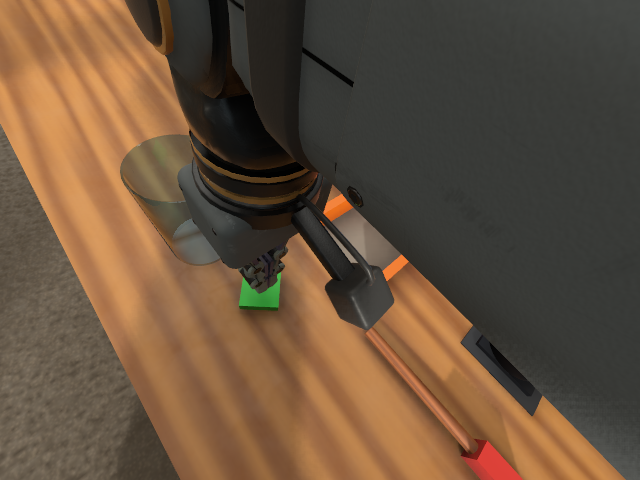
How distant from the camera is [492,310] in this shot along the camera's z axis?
0.03 meters

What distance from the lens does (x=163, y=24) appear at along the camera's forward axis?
6.0cm

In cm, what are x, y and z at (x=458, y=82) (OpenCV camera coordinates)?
(1.3, -1.5, 2.5)

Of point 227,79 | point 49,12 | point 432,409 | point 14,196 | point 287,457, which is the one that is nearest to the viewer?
point 227,79

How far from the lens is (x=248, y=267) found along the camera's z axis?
0.21m

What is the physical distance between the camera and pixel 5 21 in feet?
1.62

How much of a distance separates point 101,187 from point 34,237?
1070 mm

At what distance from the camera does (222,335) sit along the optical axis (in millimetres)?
287

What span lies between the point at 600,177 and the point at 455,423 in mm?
337

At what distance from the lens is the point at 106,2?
0.60m

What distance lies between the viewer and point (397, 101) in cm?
3.0

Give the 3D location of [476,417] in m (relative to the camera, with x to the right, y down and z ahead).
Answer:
(0.175, 0.198, 0.292)

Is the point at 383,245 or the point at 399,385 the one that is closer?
the point at 399,385

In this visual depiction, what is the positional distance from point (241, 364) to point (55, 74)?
22.89 inches

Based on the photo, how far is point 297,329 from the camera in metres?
0.30

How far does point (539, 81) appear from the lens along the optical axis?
0.02 meters

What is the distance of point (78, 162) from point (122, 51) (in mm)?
305

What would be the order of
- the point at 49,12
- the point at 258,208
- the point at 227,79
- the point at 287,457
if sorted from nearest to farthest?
the point at 227,79 → the point at 258,208 → the point at 287,457 → the point at 49,12

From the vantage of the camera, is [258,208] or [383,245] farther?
[383,245]

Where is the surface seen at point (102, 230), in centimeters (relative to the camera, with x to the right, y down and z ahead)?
(-26.9, -1.2, 32.3)

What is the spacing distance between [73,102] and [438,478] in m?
0.71

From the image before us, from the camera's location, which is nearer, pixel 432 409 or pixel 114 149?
pixel 432 409

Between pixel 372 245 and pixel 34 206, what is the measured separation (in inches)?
57.51
